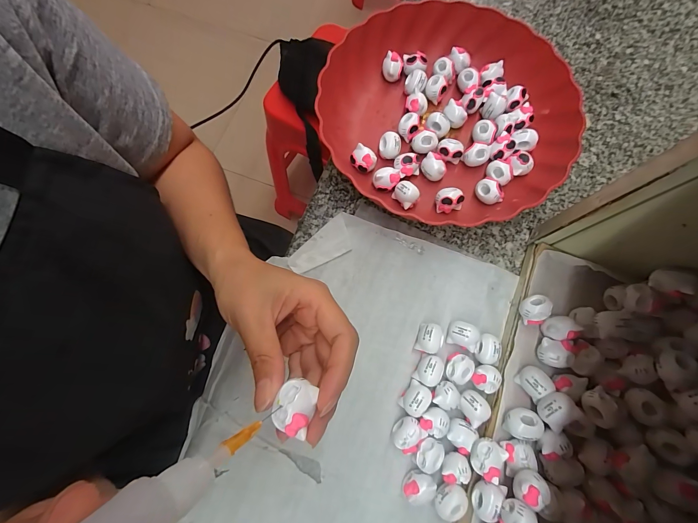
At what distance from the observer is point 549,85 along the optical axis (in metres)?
0.307

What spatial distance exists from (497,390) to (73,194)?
32.0 centimetres

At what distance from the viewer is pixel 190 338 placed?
10.08 inches

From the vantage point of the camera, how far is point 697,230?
0.191 metres

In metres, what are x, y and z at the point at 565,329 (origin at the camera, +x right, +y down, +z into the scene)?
(0.173, 0.054, 0.244)

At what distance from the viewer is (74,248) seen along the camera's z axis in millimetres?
171

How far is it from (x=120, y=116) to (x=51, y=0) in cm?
6.5

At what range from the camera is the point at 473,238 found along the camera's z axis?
30.2cm

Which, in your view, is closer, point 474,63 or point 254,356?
point 254,356

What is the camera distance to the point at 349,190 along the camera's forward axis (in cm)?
31.4

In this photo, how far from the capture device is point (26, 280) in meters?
0.158

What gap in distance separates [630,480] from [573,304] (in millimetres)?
127

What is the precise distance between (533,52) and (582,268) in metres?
0.225

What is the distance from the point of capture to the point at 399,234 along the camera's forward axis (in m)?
0.296

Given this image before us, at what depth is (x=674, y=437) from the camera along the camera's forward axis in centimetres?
21.1

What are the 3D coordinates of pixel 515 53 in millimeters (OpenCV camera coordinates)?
(175, -219, 321)

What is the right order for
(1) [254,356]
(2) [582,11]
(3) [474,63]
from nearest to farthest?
1. (1) [254,356]
2. (3) [474,63]
3. (2) [582,11]

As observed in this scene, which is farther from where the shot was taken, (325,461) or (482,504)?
(325,461)

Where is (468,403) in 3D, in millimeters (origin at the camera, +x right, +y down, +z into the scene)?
(96, 114, 245)

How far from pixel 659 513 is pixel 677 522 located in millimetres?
11

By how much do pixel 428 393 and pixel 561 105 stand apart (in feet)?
0.997

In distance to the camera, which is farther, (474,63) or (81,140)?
(474,63)

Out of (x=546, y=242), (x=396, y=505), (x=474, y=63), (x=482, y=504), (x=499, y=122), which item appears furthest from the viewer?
(x=474, y=63)
